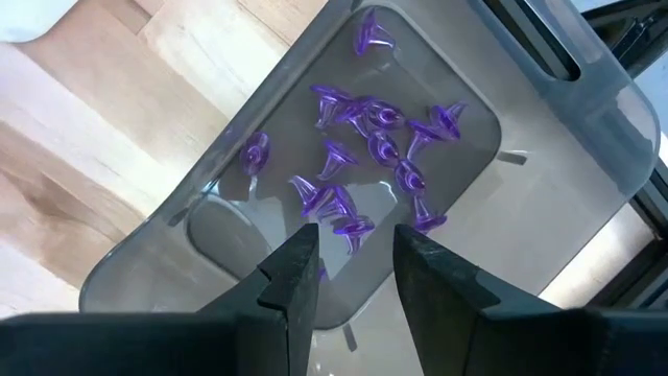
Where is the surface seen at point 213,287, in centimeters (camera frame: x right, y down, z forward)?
(-7.1, 6.0, 20.3)

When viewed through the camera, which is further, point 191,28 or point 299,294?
point 191,28

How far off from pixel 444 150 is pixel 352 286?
99mm

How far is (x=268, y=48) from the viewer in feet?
0.595

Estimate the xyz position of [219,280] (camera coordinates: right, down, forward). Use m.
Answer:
(-0.067, 0.056, 0.202)

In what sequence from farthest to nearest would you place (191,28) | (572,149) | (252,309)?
(572,149)
(191,28)
(252,309)

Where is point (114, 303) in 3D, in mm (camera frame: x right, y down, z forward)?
(-127, 68, 197)

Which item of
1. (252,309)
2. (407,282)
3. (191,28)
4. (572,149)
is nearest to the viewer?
(252,309)

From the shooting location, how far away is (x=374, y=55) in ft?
0.614

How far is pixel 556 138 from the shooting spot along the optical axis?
20.8cm

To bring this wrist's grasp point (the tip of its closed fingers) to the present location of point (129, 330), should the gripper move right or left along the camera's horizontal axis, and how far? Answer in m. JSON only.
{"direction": "left", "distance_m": 0.031}

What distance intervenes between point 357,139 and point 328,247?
0.066m

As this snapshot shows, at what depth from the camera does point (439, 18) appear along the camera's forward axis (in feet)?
0.616

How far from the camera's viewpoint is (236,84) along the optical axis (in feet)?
0.600

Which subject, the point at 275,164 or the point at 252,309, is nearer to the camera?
the point at 252,309

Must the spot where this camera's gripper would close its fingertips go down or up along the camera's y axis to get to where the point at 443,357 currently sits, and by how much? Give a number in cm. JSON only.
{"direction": "down", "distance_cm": 1.9}

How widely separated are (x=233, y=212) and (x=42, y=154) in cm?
10.3

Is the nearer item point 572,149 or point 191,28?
point 191,28

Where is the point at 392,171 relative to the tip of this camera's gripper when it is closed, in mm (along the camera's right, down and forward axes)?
(25, -27, 87)

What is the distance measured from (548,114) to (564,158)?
0.099 feet

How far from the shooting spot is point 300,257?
0.263 ft

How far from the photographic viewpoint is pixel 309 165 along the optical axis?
0.634 feet

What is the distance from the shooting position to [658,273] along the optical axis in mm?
223

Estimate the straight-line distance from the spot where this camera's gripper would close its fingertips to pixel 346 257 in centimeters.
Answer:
10.0

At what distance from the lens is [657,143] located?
13.5cm

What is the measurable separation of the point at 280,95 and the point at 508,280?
18.7 cm

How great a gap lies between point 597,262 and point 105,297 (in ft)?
1.052
